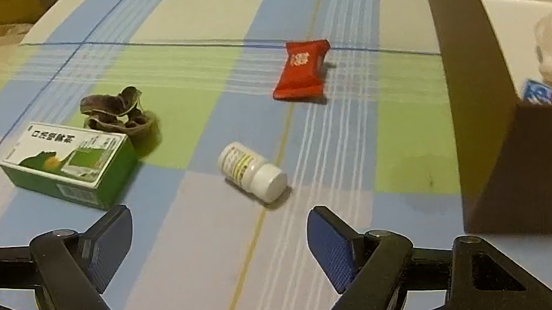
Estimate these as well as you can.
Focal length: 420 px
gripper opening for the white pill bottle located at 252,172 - 0.028 m
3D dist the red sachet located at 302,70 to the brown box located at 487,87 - 0.174 m
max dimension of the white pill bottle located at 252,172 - 0.053 m
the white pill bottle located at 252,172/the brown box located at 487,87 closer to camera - the brown box
